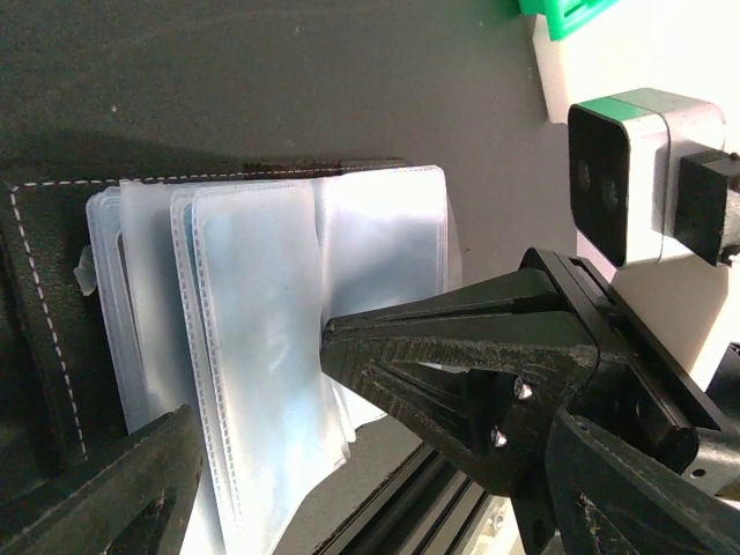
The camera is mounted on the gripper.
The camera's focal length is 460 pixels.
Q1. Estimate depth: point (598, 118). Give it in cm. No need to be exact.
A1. 12 cm, roughly.

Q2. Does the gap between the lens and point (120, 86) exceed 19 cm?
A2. No

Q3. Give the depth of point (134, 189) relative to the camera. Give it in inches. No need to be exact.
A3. Depth: 4 in.

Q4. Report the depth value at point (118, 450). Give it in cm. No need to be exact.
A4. Its depth is about 7 cm.

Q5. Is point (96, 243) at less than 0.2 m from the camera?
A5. Yes

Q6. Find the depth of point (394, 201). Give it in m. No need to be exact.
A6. Estimated at 0.17 m.

